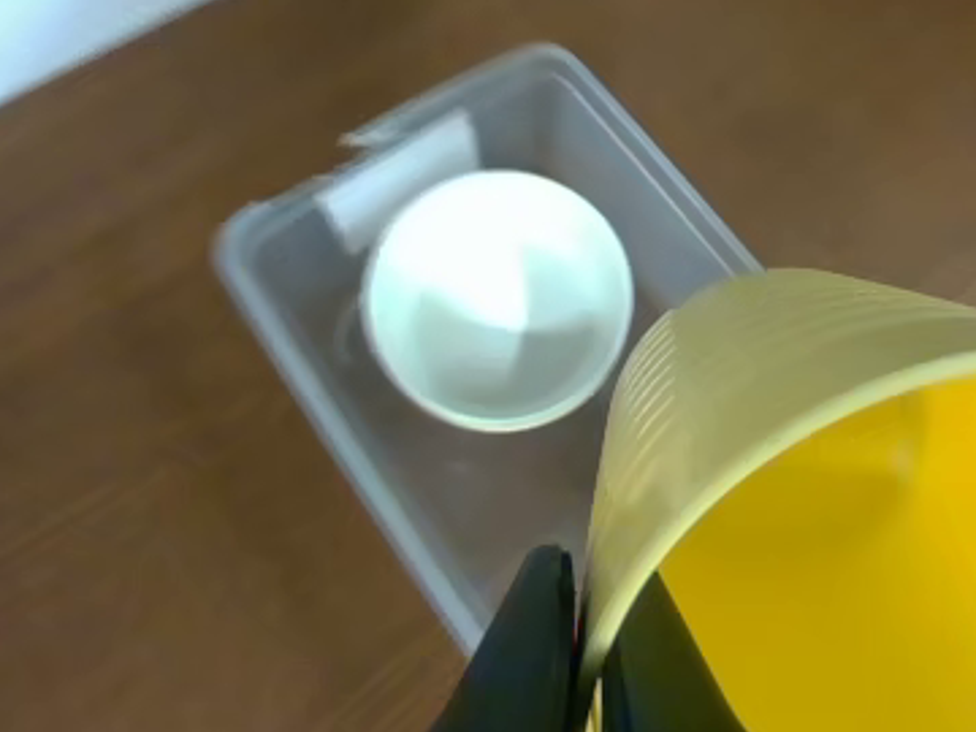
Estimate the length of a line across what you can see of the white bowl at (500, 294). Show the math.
Physical span ≈ 12.2 cm
Opposite edges: (361, 300), (633, 300)
Span in the image = 633 - 361 = 272 px
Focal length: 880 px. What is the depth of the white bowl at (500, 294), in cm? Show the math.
Depth = focal length · physical span / span in the image = 880 · 12.2 / 272 = 39.5 cm
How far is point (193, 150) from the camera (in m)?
0.495
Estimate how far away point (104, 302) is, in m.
0.461
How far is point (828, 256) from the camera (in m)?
0.494
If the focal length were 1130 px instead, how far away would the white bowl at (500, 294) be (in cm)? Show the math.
Depth = focal length · physical span / span in the image = 1130 · 12.2 / 272 = 50.7 cm
